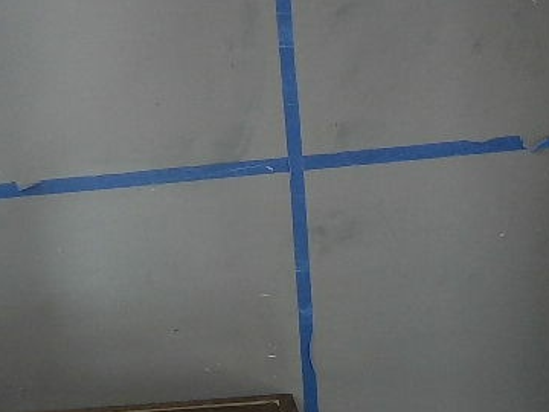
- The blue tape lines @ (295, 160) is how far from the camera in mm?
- I'd say 486 mm.
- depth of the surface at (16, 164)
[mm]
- The camera is 472 mm from the surface at (16, 164).
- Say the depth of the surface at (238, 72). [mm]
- About 476 mm.
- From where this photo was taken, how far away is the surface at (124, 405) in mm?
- The camera is 497 mm from the surface at (124, 405).
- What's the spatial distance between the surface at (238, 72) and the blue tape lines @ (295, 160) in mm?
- Straight line: 70 mm.
